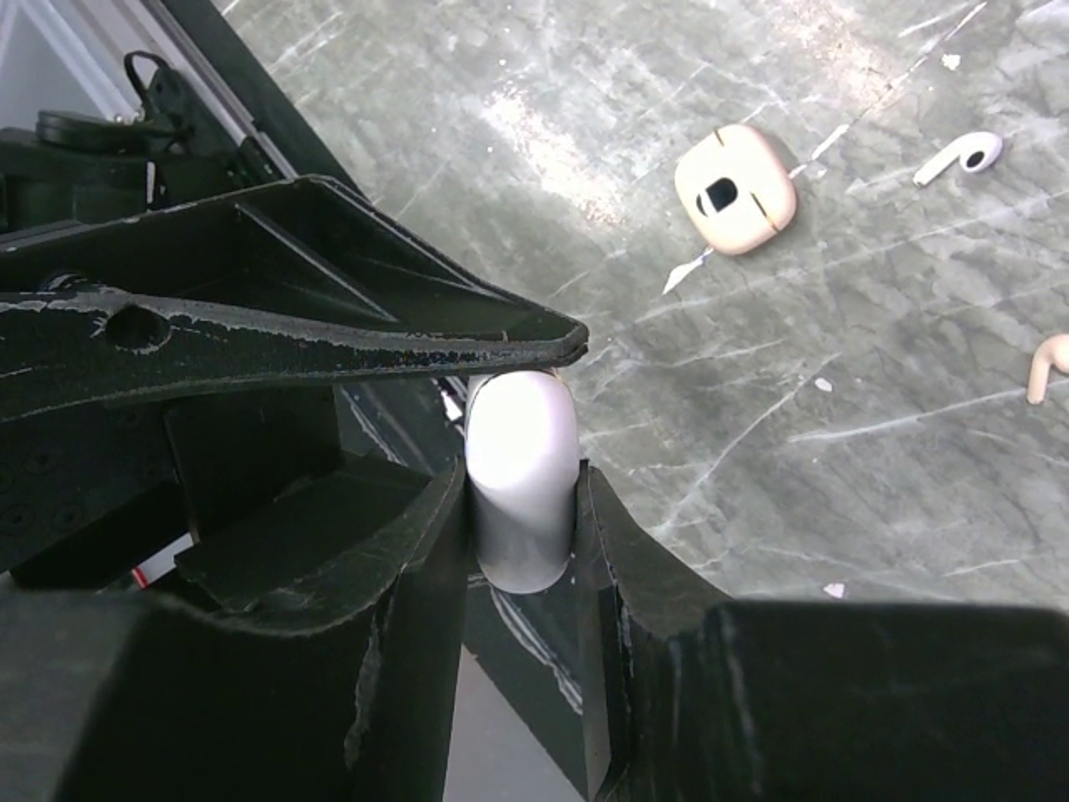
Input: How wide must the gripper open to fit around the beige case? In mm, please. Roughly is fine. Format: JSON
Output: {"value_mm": 43}
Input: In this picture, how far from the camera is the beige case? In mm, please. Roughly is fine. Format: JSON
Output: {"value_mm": 288}
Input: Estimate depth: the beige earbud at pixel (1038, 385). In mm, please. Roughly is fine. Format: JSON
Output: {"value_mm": 271}
